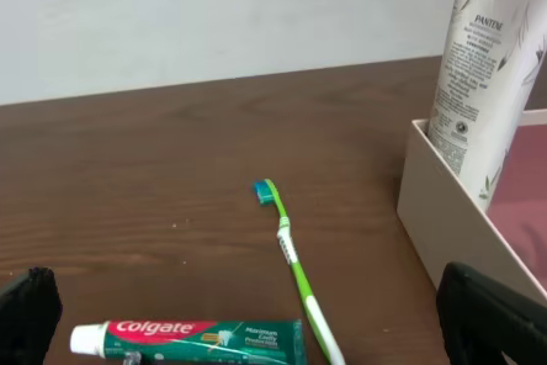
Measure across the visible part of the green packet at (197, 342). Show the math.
Actual span ≈ 14.9 cm
Edges: (70, 342), (303, 342)
Span in the image = 303 - 70 = 233 px
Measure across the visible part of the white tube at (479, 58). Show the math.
Actual span ≈ 5.4 cm
Edges: (446, 45), (534, 80)
Span in the image = sqrt((534 - 446)^2 + (80 - 45)^2) = 95 px
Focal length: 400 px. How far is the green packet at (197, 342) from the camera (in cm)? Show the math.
Depth = focal length * actual span / span in the image = 400 * 14.9 / 233 = 25.6 cm
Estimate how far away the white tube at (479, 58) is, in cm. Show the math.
Depth = focal length * actual span / span in the image = 400 * 5.4 / 95 = 22.7 cm
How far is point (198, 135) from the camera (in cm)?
49.0
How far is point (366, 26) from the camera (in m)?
0.601
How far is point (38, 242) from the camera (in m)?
0.355
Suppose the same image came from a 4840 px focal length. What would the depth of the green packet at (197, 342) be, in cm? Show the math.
Depth = focal length * actual span / span in the image = 4840 * 14.9 / 233 = 309.5 cm
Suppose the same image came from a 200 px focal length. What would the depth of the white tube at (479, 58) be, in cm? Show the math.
Depth = focal length * actual span / span in the image = 200 * 5.4 / 95 = 11.4 cm
